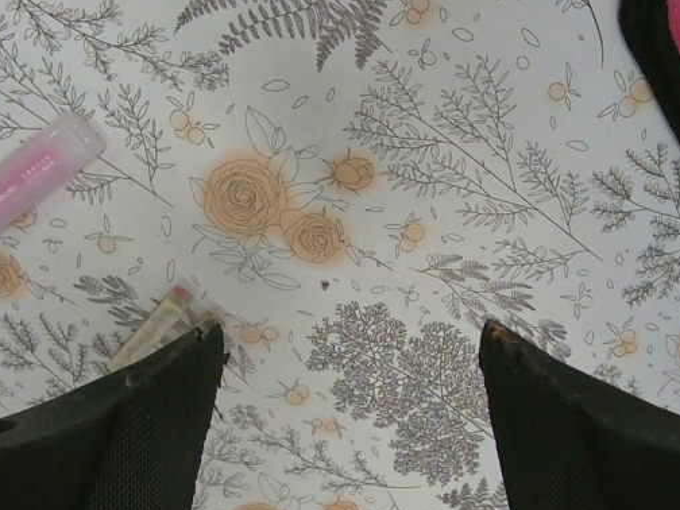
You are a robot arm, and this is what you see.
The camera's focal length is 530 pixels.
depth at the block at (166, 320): 27 centimetres.
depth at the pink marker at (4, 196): 25 centimetres.
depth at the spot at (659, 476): 6 centimetres.
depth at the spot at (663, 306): 29 centimetres.
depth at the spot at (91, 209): 27 centimetres.
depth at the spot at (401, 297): 29 centimetres.
